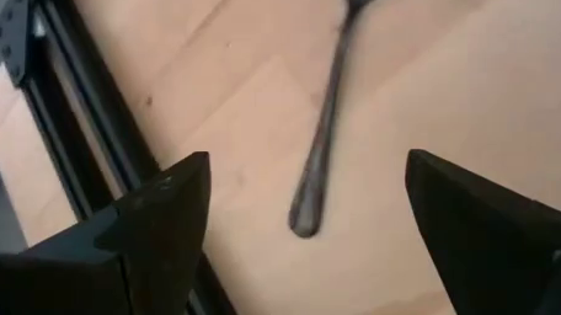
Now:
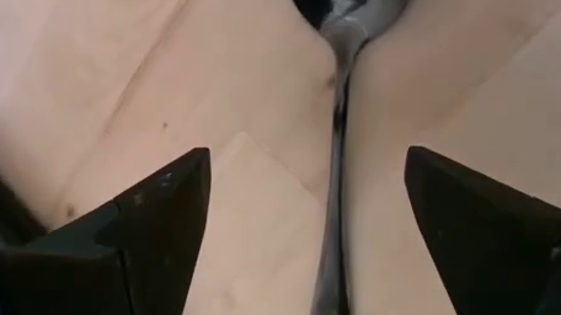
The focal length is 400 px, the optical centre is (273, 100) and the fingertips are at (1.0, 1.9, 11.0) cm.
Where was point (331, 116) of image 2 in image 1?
[334, 53]
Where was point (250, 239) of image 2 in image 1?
[264, 134]
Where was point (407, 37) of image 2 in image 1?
out of view
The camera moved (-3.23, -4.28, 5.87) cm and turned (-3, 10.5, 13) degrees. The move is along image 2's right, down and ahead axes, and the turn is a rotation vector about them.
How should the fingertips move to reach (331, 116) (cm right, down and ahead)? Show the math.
Same point in image 1: (334, 53)
Lens distortion: small
With the camera's turn undone = (334, 53) rotated by (3, -10.5, -13) degrees = (247, 28)
Shift in y = 28 - 116 = -88 px
Pixels from centre = 28 - 100 = -72 px
Depth = (focal length × move down - pixels from centre × move ahead) / shift = (400 × (-4.28) - (-72) × 5.87) / (-88) = (-1712 - (-422.64)) / (-88) = -1289.36 / (-88) = 14.7 cm
Right of the camera = (x - centre x) × depth / focal length = (331 - 273) × 14.7 / 400 = 2.1 cm
Down from the camera = (y - centre y) × depth / focal length = (116 - 100) × 14.7 / 400 = 0.6 cm
From the fingertips = (right, down, depth) - fingertips = (2.1, 0.6, 14.7) - (1.0, 1.9, 11.0) = (1.1, -1.3, 3.7) cm
Between the fingers? no
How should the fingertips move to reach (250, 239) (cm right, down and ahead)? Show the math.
Same point in image 1: (264, 134)
Lens distortion: small
With the camera's turn undone = (264, 134) rotated by (3, -10.5, -13) degrees = (196, 123)
Shift in y = 123 - 239 = -116 px
Pixels from centre = 123 - 100 = 23 px
Depth = (focal length × move down - pixels from centre × move ahead) / shift = (400 × (-4.28) - 23 × 5.87) / (-116) = (-1712 - 135.01) / (-116) = -1847.01 / (-116) = 15.9 cm
Right of the camera = (x - centre x) × depth / focal length = (250 - 273) × 15.9 / 400 = -0.9 cm
Down from the camera = (y - centre y) × depth / focal length = (239 - 100) × 15.9 / 400 = 5.5 cm
From the fingertips = (right, down, depth) - fingertips = (-0.9, 5.5, 15.9) - (1.0, 1.9, 11.0) = (-1.9, 3.6, 4.9) cm
Between the fingers? no
